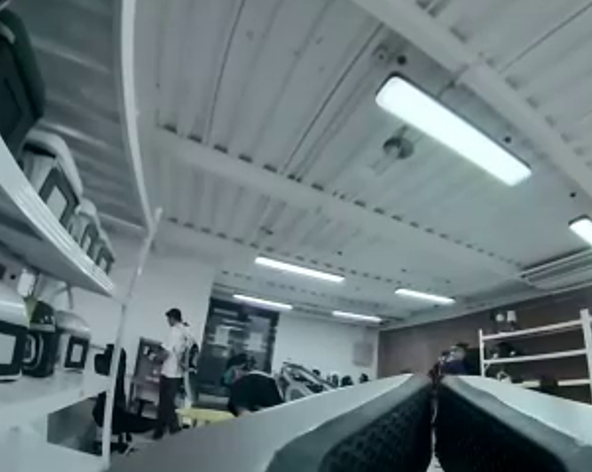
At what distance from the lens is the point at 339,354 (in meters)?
4.814

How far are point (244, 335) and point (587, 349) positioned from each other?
5507 mm

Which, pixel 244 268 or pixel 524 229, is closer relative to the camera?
pixel 524 229

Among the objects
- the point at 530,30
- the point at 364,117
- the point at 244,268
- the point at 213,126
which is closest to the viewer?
the point at 530,30

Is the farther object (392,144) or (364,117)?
(364,117)

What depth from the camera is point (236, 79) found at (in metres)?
2.090

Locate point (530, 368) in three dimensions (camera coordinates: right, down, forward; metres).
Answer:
(3.322, 2.149, 3.311)

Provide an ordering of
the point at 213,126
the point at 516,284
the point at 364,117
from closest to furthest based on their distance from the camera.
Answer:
the point at 364,117 < the point at 213,126 < the point at 516,284

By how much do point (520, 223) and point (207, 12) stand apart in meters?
3.439

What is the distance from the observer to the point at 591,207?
202.9 centimetres

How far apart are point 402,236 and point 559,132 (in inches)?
81.18

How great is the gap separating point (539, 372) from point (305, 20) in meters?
5.056

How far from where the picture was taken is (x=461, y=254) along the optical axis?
3.446m

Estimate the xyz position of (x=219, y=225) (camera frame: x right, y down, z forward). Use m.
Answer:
(-1.065, -0.146, 4.420)

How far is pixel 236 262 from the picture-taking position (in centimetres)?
534.1

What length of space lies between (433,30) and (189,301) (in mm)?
5301

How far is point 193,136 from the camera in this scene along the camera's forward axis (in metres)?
2.818

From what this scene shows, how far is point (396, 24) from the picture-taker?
1.202 m

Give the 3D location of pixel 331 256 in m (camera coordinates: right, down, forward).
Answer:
(0.514, 0.310, 4.541)

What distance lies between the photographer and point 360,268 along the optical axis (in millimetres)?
4713

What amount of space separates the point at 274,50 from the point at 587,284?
4995 mm

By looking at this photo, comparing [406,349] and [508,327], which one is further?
[406,349]

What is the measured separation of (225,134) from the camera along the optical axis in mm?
2680
